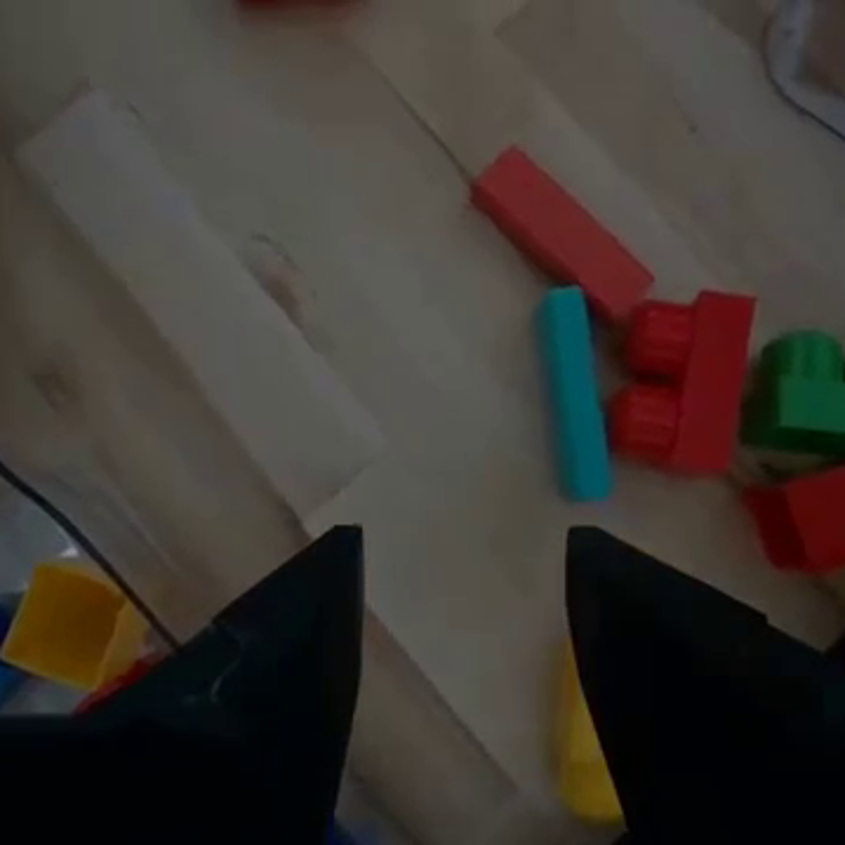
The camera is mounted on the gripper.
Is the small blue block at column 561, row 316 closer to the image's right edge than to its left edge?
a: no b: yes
b
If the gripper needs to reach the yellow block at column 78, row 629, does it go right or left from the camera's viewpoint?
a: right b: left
b
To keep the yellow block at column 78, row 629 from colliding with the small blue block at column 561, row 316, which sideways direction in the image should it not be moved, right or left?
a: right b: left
a
